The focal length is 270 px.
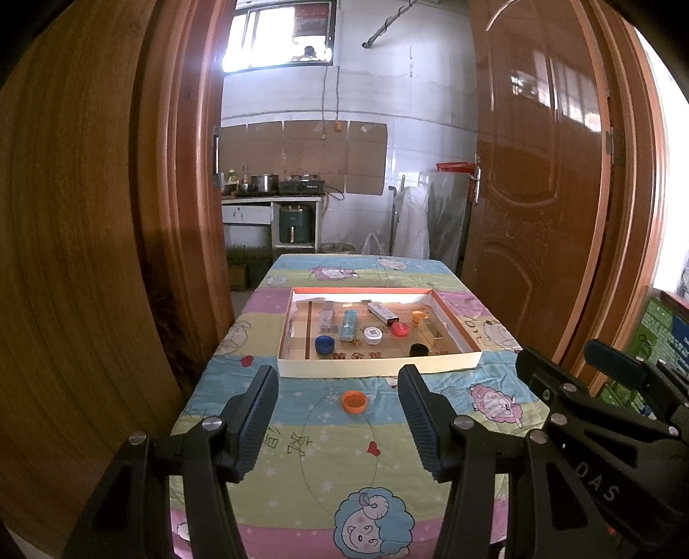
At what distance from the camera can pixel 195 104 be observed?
0.872 feet

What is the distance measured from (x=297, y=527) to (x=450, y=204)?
1864 millimetres

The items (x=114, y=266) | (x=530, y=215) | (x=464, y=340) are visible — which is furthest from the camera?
(x=530, y=215)

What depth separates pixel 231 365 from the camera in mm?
352

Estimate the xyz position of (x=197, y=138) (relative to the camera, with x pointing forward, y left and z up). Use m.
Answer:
(0.292, 0.199, 0.199)

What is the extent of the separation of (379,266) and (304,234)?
1296mm

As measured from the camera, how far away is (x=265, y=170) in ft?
7.113

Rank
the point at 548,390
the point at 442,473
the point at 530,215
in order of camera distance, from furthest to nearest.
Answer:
1. the point at 530,215
2. the point at 548,390
3. the point at 442,473

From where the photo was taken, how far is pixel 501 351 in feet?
1.344

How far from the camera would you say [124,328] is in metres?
0.195

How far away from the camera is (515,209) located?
826 millimetres

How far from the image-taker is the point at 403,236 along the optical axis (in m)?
1.705

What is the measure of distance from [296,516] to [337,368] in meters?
0.199

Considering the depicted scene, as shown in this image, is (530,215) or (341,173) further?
(341,173)

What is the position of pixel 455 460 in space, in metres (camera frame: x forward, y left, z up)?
(0.061, -0.034, -0.053)

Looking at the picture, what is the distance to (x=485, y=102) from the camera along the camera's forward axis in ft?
3.074

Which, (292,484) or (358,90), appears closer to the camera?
(292,484)

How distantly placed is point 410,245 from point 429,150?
1.103 metres

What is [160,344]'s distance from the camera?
255 mm

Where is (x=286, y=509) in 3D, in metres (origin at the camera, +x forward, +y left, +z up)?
(0.171, 0.052, -0.205)

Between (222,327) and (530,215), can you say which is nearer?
(222,327)

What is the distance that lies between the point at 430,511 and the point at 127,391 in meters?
0.320

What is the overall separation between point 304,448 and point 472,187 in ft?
4.409
